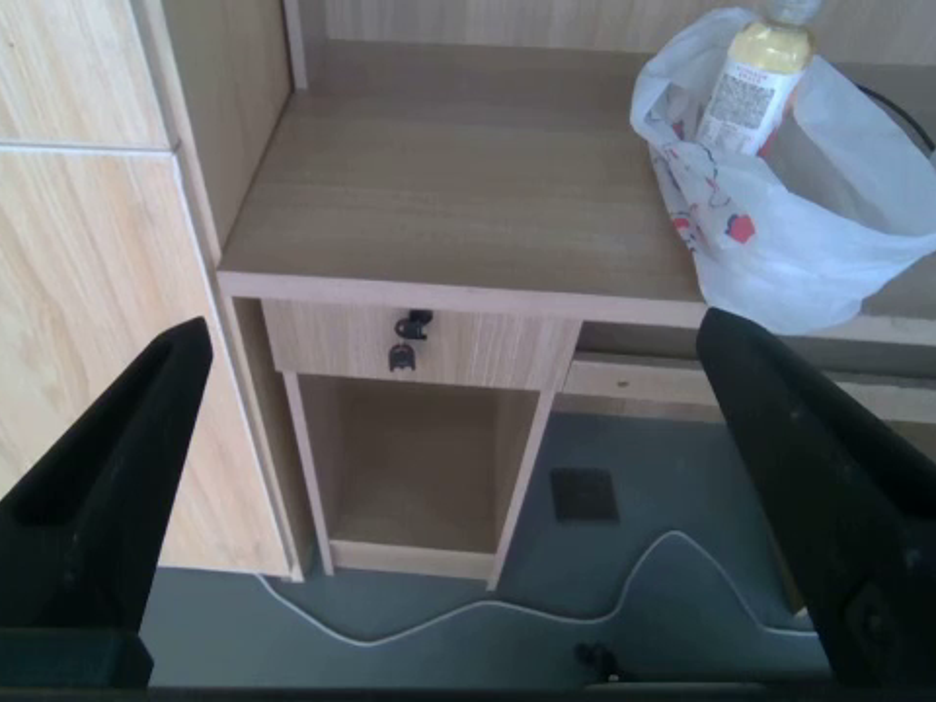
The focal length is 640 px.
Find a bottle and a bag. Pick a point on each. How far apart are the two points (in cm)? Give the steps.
Bottle: at (771, 49), depth ≈ 50.2 cm
Bag: at (806, 223), depth ≈ 41.5 cm
Gap in the image plane ≈ 16.0 cm
Depth gap = 50.2 - 41.5 = 8.7 cm
Distance = sqrt(gap in the image plane^2 + depth gap^2) = sqrt(16.0^2 + 8.7^2) = 18.2 cm
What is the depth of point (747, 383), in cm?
11.2
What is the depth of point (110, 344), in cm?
57.9
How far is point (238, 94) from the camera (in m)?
0.535
